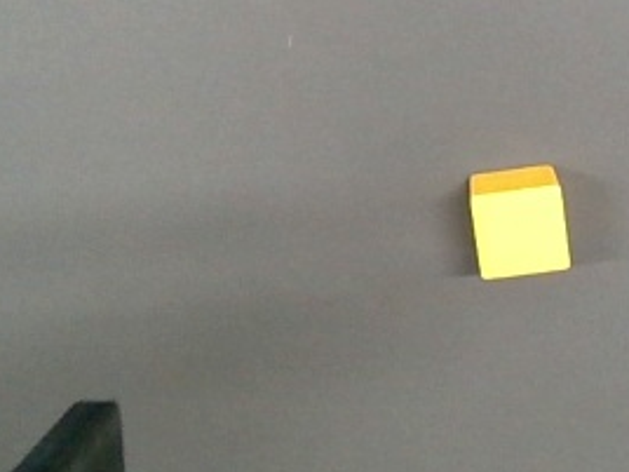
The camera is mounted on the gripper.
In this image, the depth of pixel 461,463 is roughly 0.602 metres.
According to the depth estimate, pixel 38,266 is 0.604 metres from the camera.
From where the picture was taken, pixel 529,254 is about 0.501 metres away.
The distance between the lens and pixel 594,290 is 0.554 metres.
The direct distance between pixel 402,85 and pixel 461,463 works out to 0.248 metres.
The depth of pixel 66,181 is 0.584 metres.
